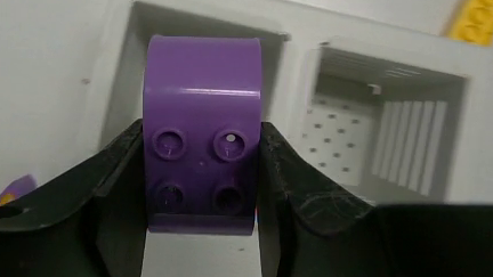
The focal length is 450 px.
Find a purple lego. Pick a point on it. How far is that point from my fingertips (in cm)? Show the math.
Where the fingertips would meet: pixel (204, 131), depth: about 14.9 cm
Purple lego: pixel (202, 82), depth: about 12.1 cm
Forward = object depth - fingertip depth = 12.1 - 14.9 = -2.8 cm
Right of the fingertips: about 0.0 cm
Down from the fingertips: about -1.6 cm
Total distance = sqrt(forward^2 + right^2 + down^2) = sqrt((-2.8)^2 + 0.0^2 + (-1.6)^2) = 3.2 cm
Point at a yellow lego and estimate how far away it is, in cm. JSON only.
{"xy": [484, 10], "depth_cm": 34.4}
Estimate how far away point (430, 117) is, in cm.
24.0
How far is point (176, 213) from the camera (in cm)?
13.0
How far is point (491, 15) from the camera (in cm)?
34.3
